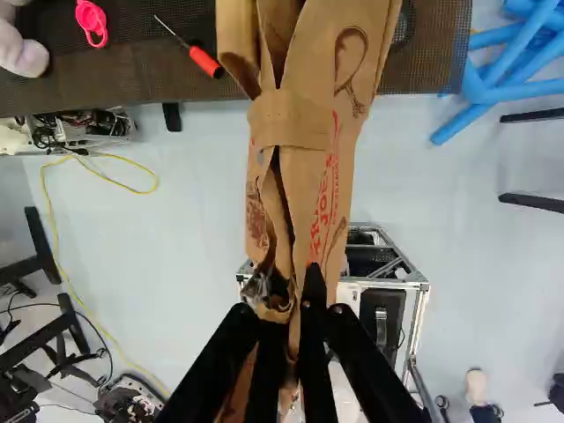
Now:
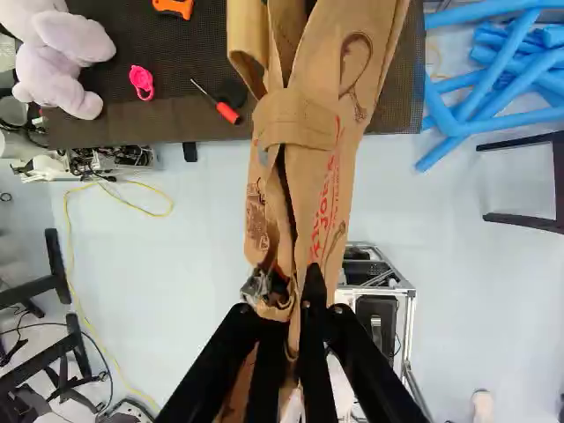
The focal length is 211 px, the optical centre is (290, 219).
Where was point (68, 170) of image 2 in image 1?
[31, 142]
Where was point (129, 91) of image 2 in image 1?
[76, 35]
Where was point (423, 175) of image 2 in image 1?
[439, 149]
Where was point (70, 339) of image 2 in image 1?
[64, 319]
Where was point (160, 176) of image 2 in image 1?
[141, 148]
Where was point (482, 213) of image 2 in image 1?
[499, 194]
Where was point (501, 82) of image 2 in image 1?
[538, 40]
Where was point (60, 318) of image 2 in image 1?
[52, 298]
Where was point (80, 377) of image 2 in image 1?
[79, 354]
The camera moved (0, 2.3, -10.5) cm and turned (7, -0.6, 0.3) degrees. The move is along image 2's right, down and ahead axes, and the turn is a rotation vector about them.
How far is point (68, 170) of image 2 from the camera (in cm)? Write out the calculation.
In image 1: (31, 142)
Lens distortion: too large to triangulate
Depth by eye: about 92.1 cm
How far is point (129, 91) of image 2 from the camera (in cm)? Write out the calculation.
In image 1: (76, 35)
Lens distortion: too large to triangulate
Depth by eye: about 57.8 cm
